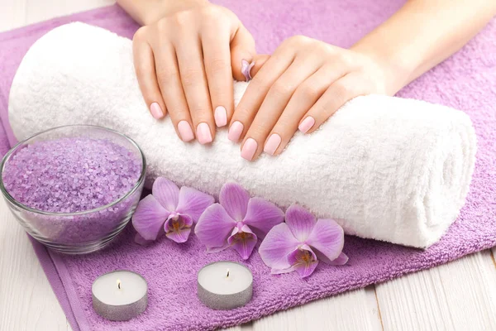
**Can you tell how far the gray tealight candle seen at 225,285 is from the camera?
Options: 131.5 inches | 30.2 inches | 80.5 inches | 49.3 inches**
30.2 inches

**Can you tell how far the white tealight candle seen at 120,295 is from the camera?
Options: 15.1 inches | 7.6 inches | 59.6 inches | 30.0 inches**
30.0 inches

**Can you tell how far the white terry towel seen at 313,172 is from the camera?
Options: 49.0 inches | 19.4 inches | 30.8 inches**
30.8 inches

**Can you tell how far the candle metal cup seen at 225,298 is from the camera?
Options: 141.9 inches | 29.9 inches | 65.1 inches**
29.9 inches

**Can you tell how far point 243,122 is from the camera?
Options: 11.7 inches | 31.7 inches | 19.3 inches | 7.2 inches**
31.7 inches

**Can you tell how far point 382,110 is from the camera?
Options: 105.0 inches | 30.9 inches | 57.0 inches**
30.9 inches

